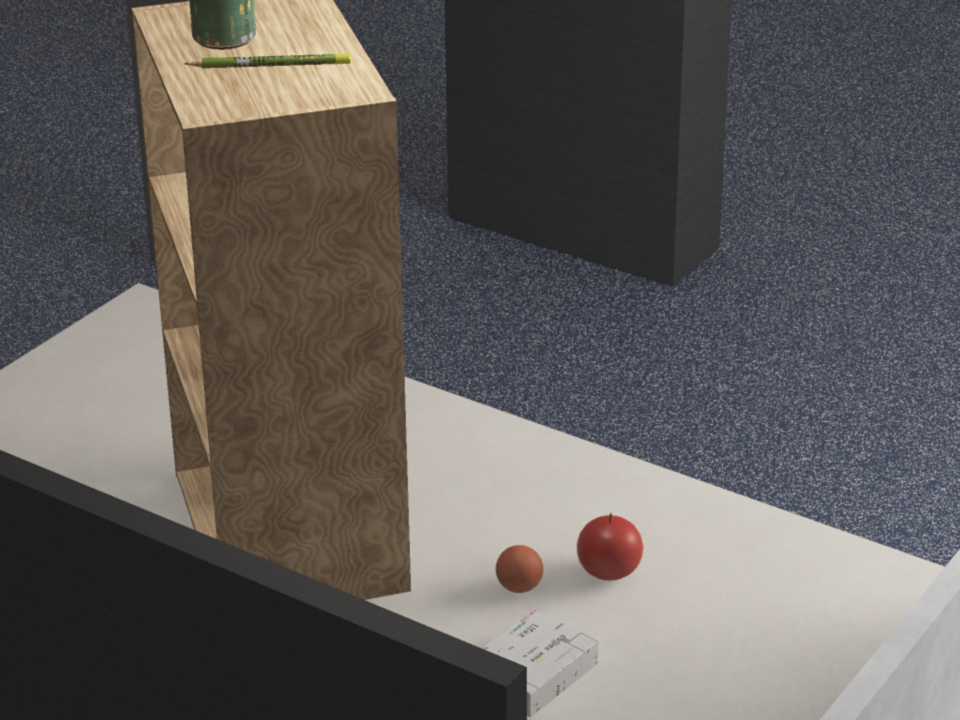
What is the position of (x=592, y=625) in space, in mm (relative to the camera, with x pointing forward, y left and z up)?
(2023, -98, -232)

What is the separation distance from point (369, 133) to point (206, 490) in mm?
509

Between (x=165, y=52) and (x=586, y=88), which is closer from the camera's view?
(x=165, y=52)

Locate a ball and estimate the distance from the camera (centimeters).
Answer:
[519,568], 203.8 centimeters

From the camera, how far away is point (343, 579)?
203.9 cm

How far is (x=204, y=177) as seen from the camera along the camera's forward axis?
1.801 meters

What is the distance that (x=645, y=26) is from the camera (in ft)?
12.614

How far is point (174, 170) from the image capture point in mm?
2060

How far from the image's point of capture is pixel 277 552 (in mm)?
2003

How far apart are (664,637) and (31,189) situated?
8.743 ft

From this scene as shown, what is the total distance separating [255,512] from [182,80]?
378 mm

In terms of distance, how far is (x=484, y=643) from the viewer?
2003 millimetres

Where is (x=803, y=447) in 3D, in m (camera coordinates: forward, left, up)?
(3.630, -0.508, -0.137)

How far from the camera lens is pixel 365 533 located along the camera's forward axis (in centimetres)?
202.0

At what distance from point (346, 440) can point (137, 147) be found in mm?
2696

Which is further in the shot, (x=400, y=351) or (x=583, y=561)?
(x=583, y=561)

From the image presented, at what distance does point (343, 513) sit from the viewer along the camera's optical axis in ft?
6.570

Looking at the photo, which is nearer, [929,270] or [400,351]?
[400,351]

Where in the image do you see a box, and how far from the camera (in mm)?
(546, 655), 1947 mm
